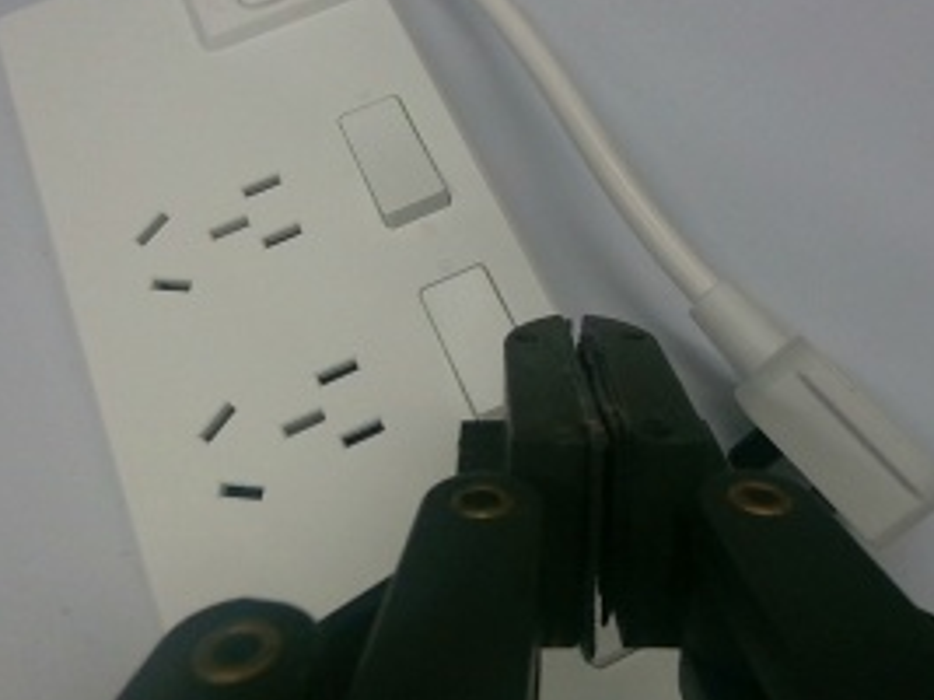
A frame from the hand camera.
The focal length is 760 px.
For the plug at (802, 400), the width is 1.6 centimetres.
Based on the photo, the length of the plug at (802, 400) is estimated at 5.1 centimetres.
